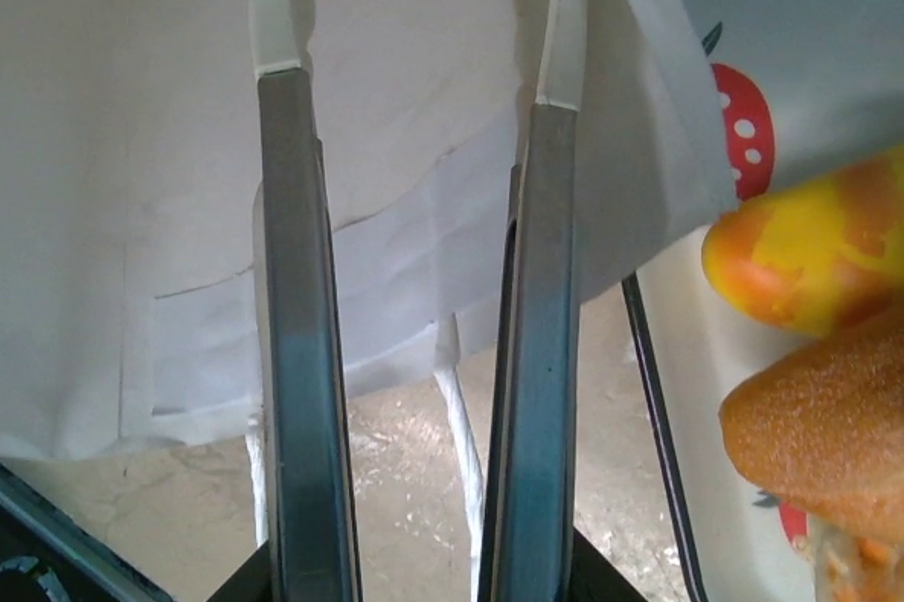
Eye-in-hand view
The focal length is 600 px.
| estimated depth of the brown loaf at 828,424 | 14 centimeters |
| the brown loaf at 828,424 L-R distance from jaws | Right 9 centimeters |
